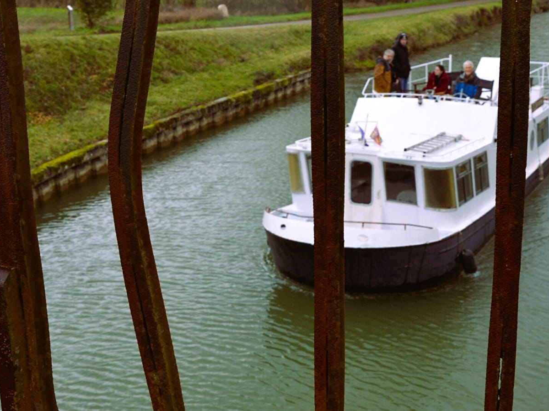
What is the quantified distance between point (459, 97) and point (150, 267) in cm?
1321

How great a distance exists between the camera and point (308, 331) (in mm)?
11010

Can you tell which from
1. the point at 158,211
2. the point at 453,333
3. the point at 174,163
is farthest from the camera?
the point at 174,163

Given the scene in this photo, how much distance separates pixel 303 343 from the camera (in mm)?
10644

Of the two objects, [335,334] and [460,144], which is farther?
[460,144]

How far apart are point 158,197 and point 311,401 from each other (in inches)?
324

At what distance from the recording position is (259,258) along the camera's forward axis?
43.3 feet

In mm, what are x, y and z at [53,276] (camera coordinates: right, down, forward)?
(-3442, 1117, 12681)

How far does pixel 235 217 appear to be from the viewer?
15.0 metres

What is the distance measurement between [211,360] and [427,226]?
153 inches

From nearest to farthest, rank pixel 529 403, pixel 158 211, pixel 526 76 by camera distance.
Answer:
pixel 526 76
pixel 529 403
pixel 158 211

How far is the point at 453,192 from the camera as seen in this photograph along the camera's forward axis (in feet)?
38.7

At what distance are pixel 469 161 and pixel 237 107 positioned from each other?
12856 mm

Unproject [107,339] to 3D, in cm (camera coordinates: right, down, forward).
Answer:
(-218, 176, 1060)

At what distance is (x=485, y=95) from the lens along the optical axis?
48.6 ft

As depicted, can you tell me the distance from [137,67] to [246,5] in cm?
3788

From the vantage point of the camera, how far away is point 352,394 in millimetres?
9120

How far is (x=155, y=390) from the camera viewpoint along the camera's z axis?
1.65 meters

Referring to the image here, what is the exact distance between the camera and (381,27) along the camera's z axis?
35.2 metres

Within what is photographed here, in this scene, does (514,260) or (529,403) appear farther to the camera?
(529,403)

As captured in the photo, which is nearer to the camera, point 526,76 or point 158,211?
point 526,76

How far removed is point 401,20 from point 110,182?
3618 centimetres

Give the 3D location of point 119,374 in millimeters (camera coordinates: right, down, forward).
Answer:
(-1867, 2033, 9765)
